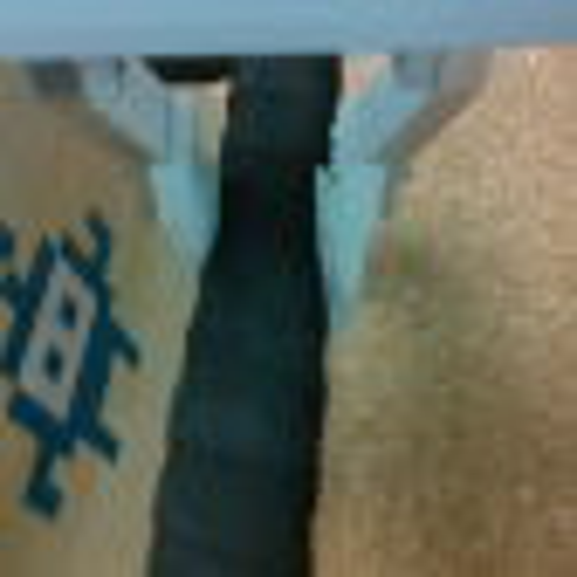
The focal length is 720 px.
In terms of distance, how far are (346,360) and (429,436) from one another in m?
0.048

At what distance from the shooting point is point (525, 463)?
266 mm

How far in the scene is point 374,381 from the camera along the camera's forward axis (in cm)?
29.9

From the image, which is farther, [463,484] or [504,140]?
[504,140]

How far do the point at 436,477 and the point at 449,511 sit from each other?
0.043ft

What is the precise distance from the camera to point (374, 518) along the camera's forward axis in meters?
0.274

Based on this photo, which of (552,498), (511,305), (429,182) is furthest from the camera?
(429,182)

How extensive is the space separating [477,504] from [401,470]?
30mm

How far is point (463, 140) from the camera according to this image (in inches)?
13.40

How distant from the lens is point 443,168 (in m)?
0.337

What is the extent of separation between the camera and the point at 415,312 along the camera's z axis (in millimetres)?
307

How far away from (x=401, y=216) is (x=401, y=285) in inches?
1.43

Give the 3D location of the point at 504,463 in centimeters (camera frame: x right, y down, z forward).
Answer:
(7.7, 6.4, 26.8)

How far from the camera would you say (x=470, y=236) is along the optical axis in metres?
0.316

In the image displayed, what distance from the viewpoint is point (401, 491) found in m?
0.275

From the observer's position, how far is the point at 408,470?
27.8 centimetres

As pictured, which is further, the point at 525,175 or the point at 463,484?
the point at 525,175

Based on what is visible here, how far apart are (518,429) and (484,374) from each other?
0.025 metres

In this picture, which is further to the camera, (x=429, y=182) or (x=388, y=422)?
(x=429, y=182)

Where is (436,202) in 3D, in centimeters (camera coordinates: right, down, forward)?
(6.4, -4.0, 33.0)

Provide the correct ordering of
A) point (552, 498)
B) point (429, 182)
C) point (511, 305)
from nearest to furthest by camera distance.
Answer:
1. point (552, 498)
2. point (511, 305)
3. point (429, 182)

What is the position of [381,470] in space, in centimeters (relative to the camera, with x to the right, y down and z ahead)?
(3.3, 7.0, 28.1)

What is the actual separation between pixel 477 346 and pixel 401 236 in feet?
0.210
